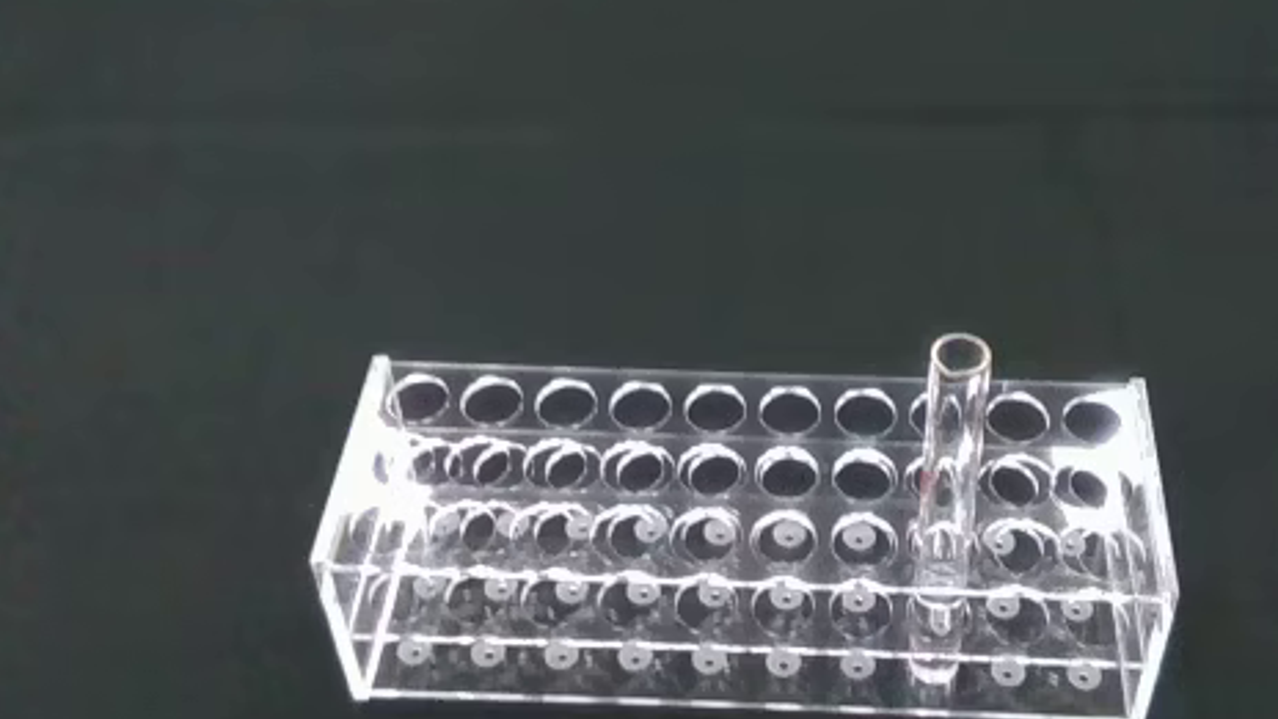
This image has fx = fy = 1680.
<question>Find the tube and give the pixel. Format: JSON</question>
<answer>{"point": [951, 469]}</answer>
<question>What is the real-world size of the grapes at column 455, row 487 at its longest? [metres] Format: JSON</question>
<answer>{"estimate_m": null}</answer>
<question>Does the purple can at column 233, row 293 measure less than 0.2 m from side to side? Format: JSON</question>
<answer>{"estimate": null}</answer>
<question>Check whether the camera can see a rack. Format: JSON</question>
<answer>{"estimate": true}</answer>
